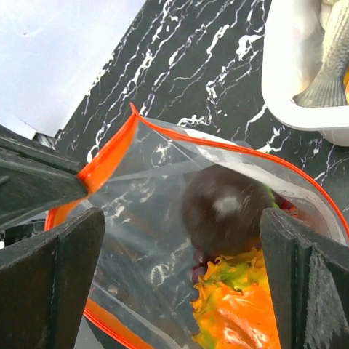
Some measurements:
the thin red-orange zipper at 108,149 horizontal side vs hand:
Left
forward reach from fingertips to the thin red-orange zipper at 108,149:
0.030 m
